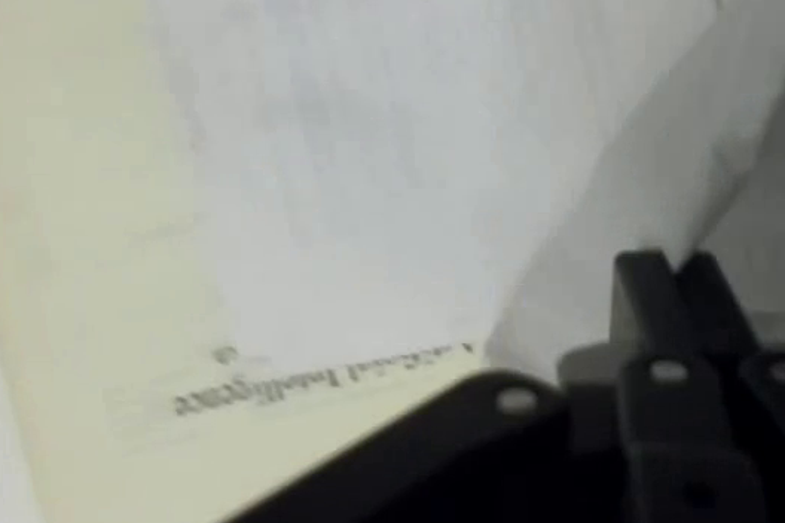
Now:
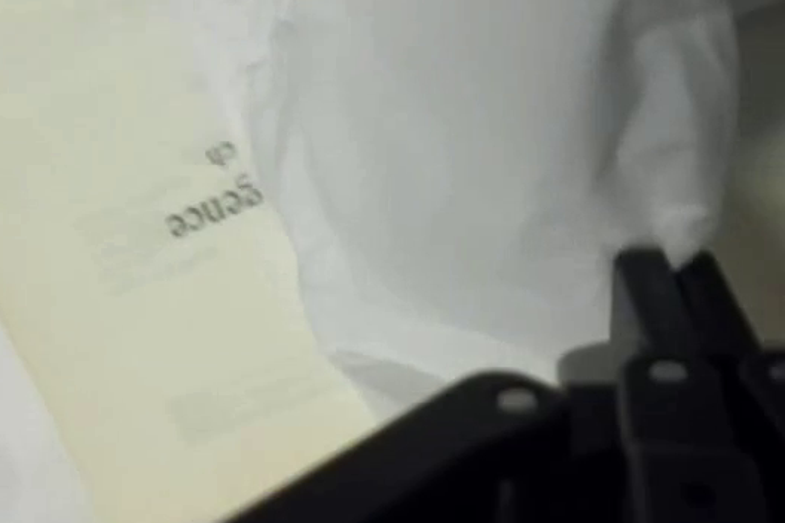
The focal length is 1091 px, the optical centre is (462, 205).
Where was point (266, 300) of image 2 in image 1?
[242, 476]
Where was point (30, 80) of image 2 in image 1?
[91, 275]
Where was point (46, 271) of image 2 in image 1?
[72, 426]
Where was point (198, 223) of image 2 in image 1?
[198, 406]
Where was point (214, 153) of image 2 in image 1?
[220, 354]
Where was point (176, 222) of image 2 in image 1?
[181, 403]
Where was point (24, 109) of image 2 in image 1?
[82, 296]
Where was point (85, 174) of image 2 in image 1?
[119, 354]
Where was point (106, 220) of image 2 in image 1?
[127, 392]
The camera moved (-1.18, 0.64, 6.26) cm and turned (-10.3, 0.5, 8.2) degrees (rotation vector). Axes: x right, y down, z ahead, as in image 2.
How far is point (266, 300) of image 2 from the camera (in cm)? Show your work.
Same point in image 1: (242, 476)
Lens distortion: small
Corrected for the turn = (242, 476) rotated by (10.3, -0.5, -8.2) degrees = (265, 304)
Disparity in y = 304 − 300 = 4 px, too small to triangulate
Depth by eye ≈ 22.5 cm
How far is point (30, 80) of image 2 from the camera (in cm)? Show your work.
Same point in image 1: (91, 275)
Lens distortion: small
Corrected for the turn = (91, 275) rotated by (10.3, -0.5, -8.2) degrees = (80, 132)
Disparity in y = 132 − 80 = 52 px
Pixels from centre = 132 − 205 = -73 px
Depth = (focal length × move down − pixels from centre × move ahead) / disparity = (1091 × 0.64 − (-73) × 6.26) / 52 = (698.24 − (-456.98)) / 52 = 1155.22 / 52 = 22.2 cm
